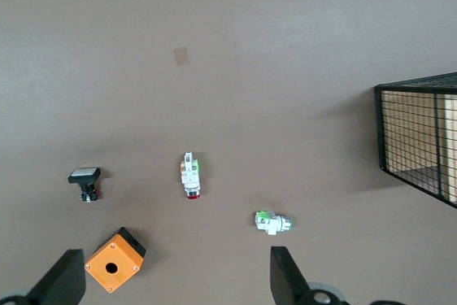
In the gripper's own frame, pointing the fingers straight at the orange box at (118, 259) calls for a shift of 13.4 cm left and 18.9 cm down.
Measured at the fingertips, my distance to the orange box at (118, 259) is 44.1 cm.
